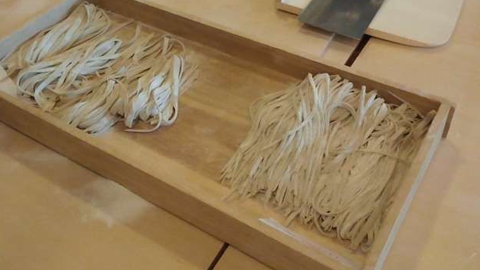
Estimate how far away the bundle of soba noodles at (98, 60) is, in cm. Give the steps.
Opposite edges: (12, 51), (176, 118)
Actual span ≈ 33.4 cm
Span in pixels = sqrt((176 - 12)^2 + (118 - 51)^2) = 177 px
Focal length ≈ 470 px
Depth = focal length * actual span / span in pixels = 470 * 33.4 / 177 = 88.7 cm
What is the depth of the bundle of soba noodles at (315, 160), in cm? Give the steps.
Opposite edges: (251, 110), (402, 182)
Actual span ≈ 25.6 cm
Span in pixels = sqrt((402 - 251)^2 + (182 - 110)^2) = 167 px
Depth = focal length * actual span / span in pixels = 470 * 25.6 / 167 = 72.0 cm
